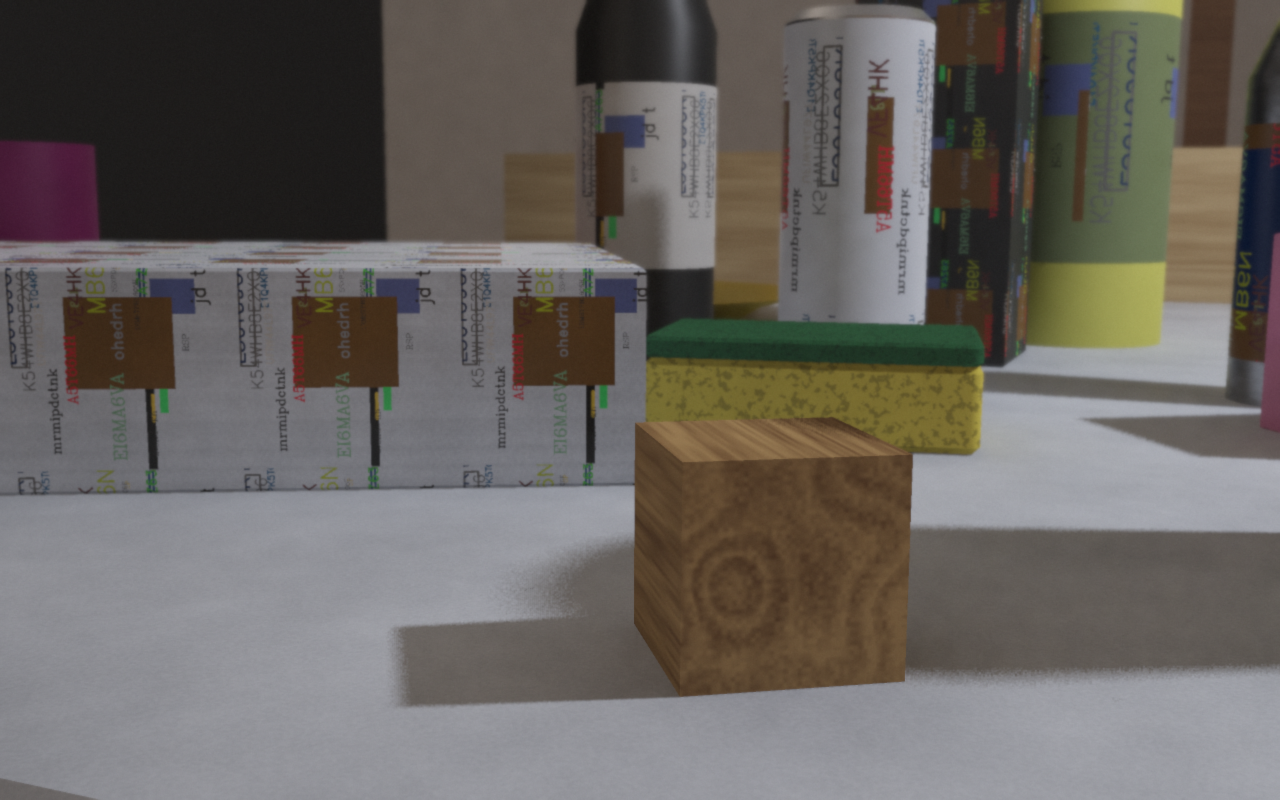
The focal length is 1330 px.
the can at pixel (855, 164) → the sponge at pixel (824, 377) length: 12.0cm.
the sponge at pixel (824, 377) camera depth: 36.3cm.
the surface at (69, 409) range from camera: 30.1cm.
spatial distance the cube at pixel (771, 553) to the surface at (1012, 795): 4.5cm.
distance to the can at pixel (855, 164) minus distance to the cube at pixel (771, 553): 27.2cm.
front-most of the surface at (470, 286), the surface at (841, 341): The surface at (470, 286).
line length the surface at (625, 499) to the surface at (379, 26): 94.3cm.
